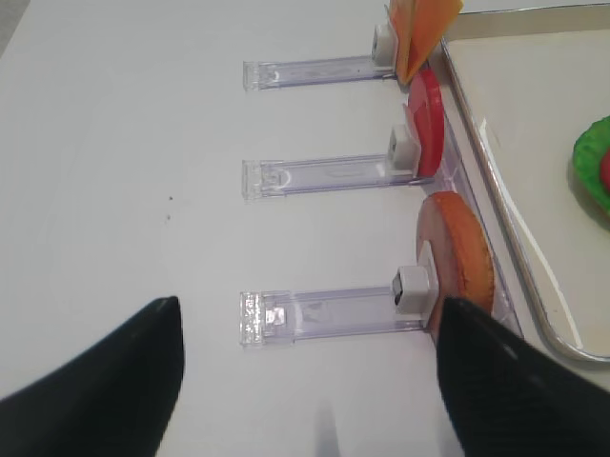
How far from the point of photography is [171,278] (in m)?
0.353

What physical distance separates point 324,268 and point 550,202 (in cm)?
17.6

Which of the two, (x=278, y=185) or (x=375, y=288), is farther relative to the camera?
(x=278, y=185)

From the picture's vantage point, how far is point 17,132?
1.492 ft

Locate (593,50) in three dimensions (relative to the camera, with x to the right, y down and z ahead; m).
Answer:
(0.273, -0.149, 0.447)

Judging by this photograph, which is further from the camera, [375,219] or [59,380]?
[375,219]

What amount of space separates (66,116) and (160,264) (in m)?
0.209

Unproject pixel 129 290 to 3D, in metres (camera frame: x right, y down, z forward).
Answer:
(-0.132, 0.062, 0.349)

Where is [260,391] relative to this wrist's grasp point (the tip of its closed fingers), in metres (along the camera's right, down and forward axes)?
(-0.030, 0.089, 0.177)

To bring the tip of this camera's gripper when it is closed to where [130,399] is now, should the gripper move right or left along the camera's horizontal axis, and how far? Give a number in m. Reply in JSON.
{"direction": "left", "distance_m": 0.034}

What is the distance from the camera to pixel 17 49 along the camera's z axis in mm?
529

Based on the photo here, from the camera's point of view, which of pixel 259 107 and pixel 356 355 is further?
pixel 259 107

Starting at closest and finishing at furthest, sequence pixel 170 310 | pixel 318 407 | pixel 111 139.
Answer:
pixel 170 310, pixel 318 407, pixel 111 139

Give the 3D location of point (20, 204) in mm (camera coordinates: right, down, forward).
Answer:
(-246, -2, 405)

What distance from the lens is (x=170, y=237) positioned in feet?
1.222

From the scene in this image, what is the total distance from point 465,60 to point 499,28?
54mm

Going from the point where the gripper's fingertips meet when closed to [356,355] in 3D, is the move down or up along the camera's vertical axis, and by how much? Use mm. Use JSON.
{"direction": "down", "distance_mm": 69}

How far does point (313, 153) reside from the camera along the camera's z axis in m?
0.414

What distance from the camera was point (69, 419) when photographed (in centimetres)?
6.6

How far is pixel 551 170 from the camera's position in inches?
14.51

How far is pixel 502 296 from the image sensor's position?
304 millimetres

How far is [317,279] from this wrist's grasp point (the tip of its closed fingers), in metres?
0.220

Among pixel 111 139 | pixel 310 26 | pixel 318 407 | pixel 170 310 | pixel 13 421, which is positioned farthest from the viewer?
pixel 310 26

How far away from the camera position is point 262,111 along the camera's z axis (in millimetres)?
450

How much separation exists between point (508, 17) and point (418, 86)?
0.642 feet

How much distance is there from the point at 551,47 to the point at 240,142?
314 millimetres

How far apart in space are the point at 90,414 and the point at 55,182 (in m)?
0.395
